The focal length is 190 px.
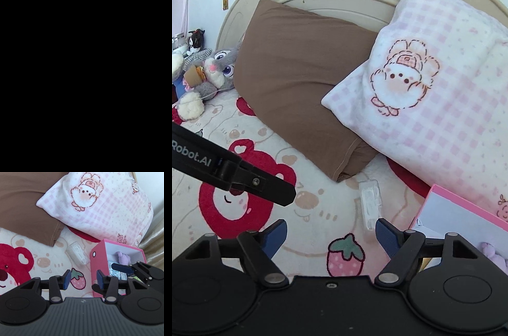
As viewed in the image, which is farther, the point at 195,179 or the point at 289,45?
the point at 289,45

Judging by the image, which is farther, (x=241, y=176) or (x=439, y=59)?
(x=439, y=59)

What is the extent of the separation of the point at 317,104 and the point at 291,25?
0.942ft

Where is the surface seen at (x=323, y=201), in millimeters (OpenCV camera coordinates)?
(-30, 63, 353)

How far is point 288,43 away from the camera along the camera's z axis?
0.427 metres

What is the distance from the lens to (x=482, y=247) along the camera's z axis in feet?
0.794

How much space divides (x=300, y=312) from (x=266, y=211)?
1.074ft

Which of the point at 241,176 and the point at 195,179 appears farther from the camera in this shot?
the point at 195,179

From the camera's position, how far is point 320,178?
389mm

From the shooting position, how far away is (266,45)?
1.495 feet

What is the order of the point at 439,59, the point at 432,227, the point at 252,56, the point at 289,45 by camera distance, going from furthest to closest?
1. the point at 252,56
2. the point at 289,45
3. the point at 432,227
4. the point at 439,59

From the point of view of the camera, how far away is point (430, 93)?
0.270 m

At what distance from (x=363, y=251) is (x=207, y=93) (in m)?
0.774

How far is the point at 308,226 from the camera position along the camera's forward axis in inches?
12.61

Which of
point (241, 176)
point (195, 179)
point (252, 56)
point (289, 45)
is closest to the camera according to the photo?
point (241, 176)

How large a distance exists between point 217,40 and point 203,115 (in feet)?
2.009

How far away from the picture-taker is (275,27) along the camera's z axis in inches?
17.27

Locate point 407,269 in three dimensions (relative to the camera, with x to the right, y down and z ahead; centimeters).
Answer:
(2.5, 3.6, 6.0)

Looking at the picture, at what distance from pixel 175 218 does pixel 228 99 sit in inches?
19.92

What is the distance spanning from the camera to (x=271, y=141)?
1.516 ft

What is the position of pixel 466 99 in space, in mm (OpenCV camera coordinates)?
(213, -117, 259)

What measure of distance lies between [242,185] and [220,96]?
76.6cm

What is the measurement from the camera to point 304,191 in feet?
1.212
